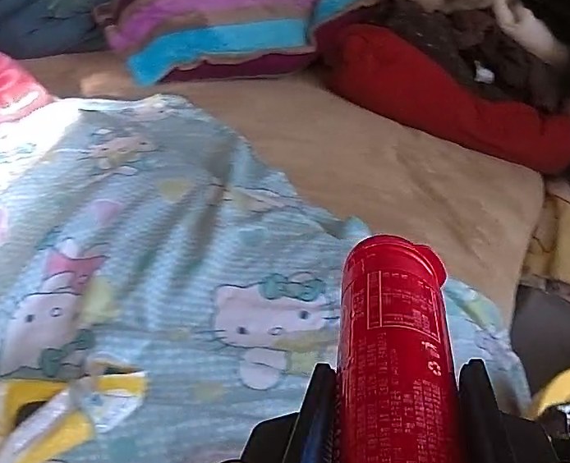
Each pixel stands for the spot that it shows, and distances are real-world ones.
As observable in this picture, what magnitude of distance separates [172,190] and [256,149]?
0.582 feet

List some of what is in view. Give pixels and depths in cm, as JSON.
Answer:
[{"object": "red cylindrical container", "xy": [400, 414], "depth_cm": 9.4}]

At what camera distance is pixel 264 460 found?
3.28 inches

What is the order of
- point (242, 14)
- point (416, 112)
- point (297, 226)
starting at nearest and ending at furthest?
point (297, 226) → point (242, 14) → point (416, 112)

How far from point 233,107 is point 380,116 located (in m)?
0.29

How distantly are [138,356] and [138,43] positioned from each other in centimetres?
50.9

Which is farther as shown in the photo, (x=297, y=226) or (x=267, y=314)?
(x=297, y=226)

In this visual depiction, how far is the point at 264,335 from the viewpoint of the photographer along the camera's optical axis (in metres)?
0.36

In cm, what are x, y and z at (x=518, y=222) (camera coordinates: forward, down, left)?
(68.8, -1.7, -34.1)

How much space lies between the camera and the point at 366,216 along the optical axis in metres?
0.54

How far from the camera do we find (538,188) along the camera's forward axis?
2.901ft

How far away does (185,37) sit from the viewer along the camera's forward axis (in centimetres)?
68.9

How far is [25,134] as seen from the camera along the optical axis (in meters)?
0.47

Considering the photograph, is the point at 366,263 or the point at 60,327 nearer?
the point at 366,263

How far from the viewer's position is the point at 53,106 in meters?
0.51

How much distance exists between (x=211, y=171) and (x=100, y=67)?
0.38m

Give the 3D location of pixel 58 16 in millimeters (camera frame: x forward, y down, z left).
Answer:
(742, -358, 398)

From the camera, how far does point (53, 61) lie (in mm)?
737
